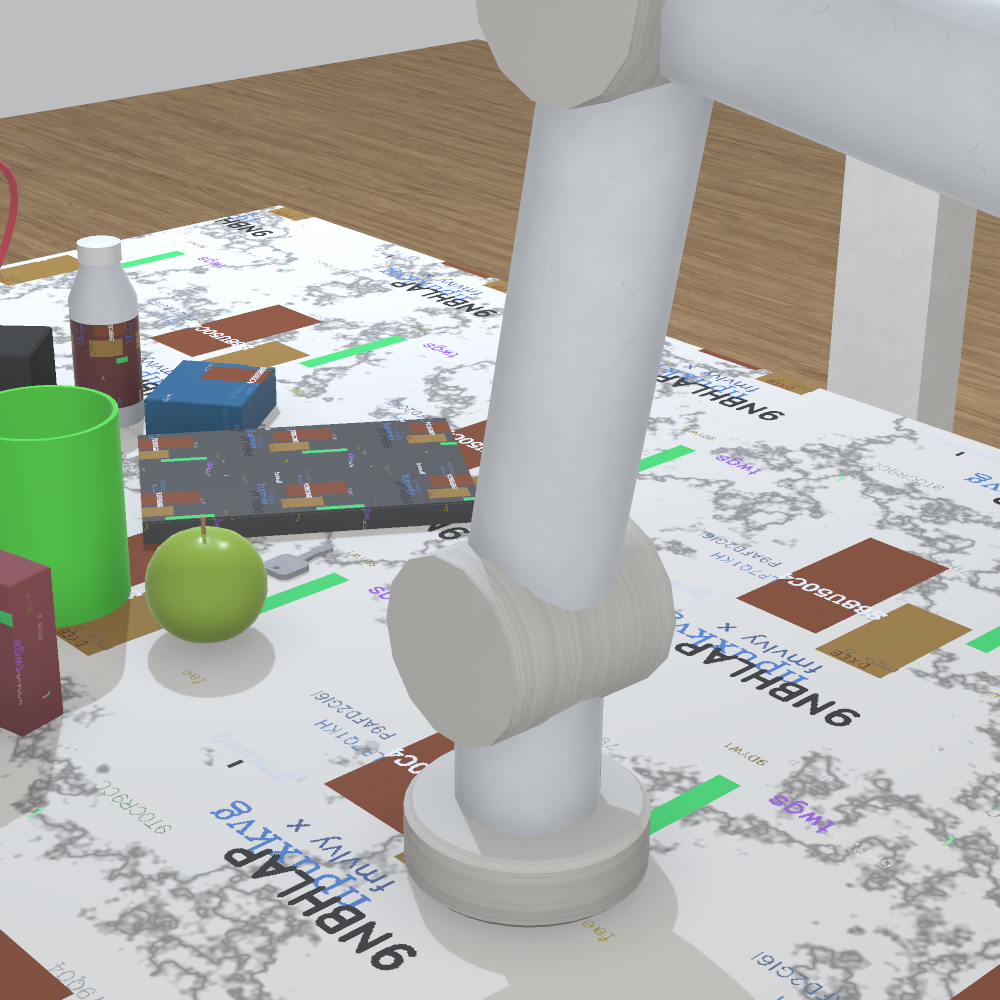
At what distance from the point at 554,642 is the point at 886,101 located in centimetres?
30.1

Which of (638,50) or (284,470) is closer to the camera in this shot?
(638,50)

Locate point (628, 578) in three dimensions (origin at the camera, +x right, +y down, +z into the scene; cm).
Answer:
(5.5, 3.4, 86.3)

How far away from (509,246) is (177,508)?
3803 mm

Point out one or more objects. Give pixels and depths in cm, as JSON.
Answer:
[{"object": "box", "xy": [211, 398], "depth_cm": 139.0}, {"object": "book", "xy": [304, 479], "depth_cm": 130.1}]

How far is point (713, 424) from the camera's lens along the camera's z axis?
1438mm

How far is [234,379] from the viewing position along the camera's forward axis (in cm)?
142.5

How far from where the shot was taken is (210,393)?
1.40 meters

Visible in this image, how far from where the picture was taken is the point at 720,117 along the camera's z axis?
6.32m

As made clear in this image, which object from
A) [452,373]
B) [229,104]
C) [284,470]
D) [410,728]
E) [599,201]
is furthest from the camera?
[229,104]

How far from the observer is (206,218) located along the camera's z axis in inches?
204.67

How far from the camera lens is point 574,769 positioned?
34.72 inches

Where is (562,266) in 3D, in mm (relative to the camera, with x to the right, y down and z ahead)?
(24, -88, 758)

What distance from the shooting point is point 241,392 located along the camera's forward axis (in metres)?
1.40

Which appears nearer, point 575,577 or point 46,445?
point 575,577

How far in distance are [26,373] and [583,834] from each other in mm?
687

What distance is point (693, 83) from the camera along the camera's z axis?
2.265 feet

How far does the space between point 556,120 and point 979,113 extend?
19.1cm
